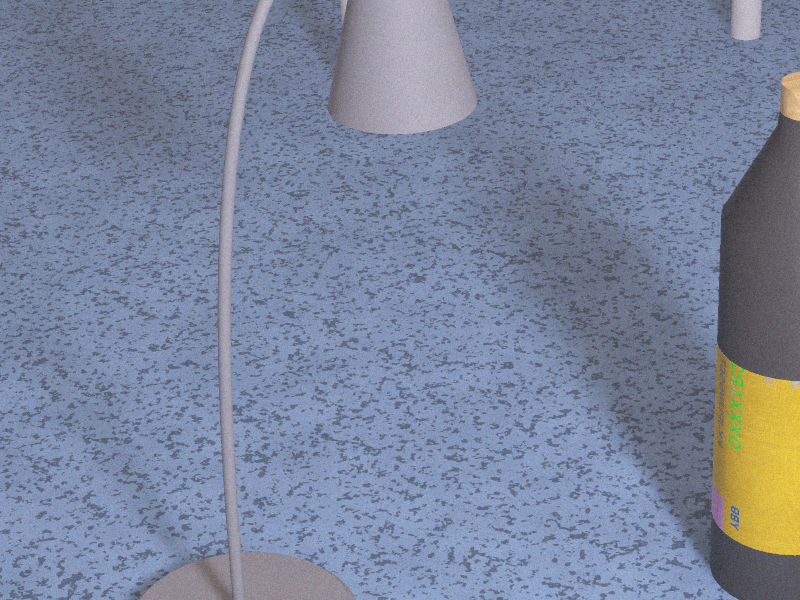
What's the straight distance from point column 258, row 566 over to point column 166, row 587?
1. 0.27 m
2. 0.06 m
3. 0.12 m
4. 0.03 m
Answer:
2. 0.06 m
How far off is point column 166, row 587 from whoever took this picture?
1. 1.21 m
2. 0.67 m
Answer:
1. 1.21 m
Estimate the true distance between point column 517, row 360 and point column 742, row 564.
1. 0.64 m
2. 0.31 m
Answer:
2. 0.31 m
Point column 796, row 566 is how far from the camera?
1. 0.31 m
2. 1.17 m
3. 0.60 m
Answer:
2. 1.17 m
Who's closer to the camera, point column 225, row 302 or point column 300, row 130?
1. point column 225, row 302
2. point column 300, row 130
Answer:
1. point column 225, row 302
